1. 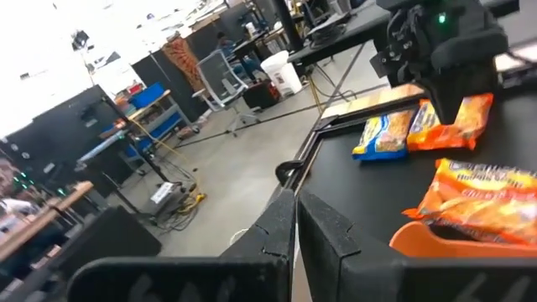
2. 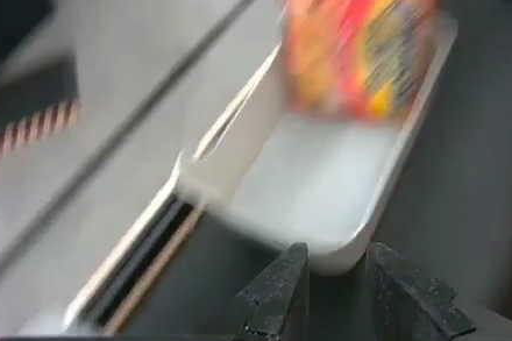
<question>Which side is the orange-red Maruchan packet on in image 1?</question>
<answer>Right</answer>
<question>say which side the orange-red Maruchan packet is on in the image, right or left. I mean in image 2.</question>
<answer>Right</answer>
